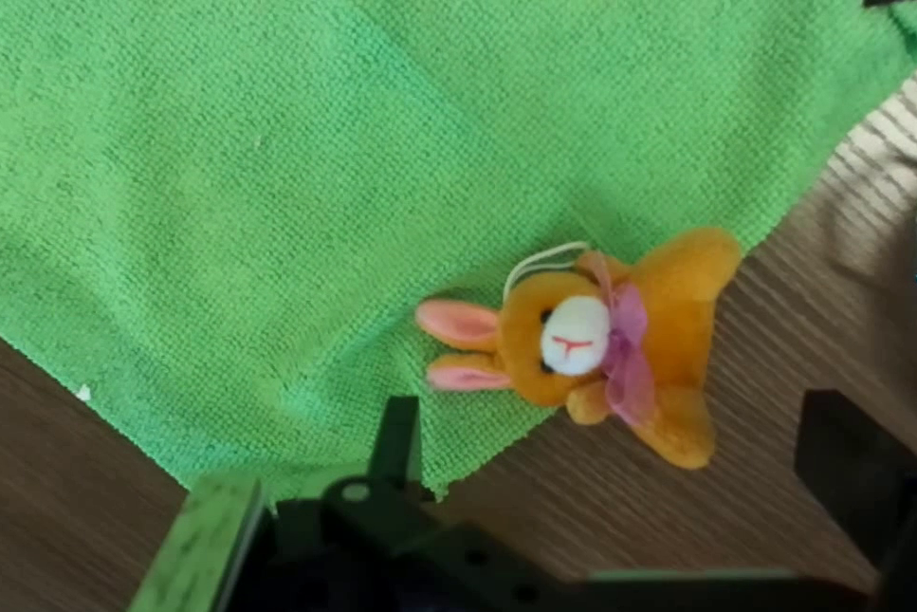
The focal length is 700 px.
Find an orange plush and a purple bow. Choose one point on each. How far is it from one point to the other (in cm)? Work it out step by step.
Orange plush: at (594, 343), depth ≈ 17.4 cm
Purple bow: at (628, 368), depth ≈ 17.4 cm
Gap across the image ≈ 1.1 cm
Depth gap = 17.4 − 17.4 = 0.0 cm
Total distance = √(gap across the image² + depth gap²) = √(1.1² + 0.0²) = 1.1 cm
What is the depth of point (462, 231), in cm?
20.4
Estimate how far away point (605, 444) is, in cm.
21.9
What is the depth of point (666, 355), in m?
0.179
